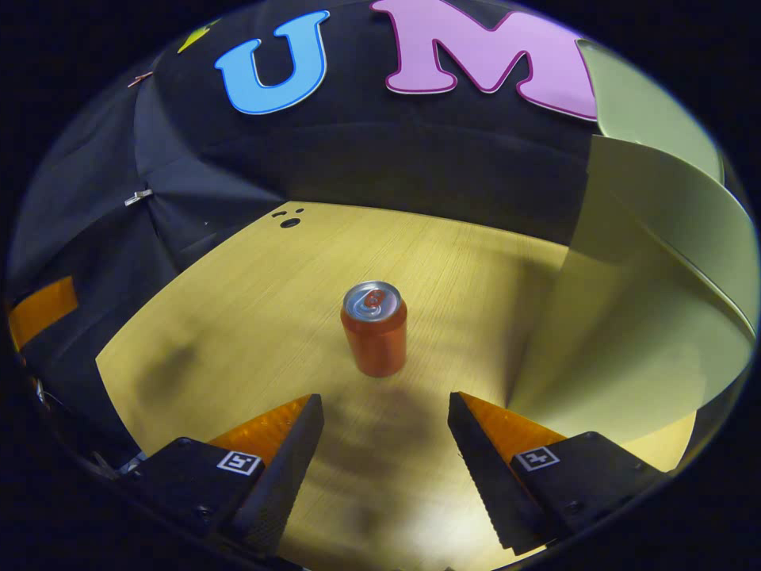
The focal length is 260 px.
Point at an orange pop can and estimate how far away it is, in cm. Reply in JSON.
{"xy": [373, 329], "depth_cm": 21.7}
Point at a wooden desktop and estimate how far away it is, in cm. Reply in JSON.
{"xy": [246, 317], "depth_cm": 38.2}
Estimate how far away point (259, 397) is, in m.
0.265
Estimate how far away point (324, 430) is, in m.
0.234
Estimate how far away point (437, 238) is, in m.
0.496
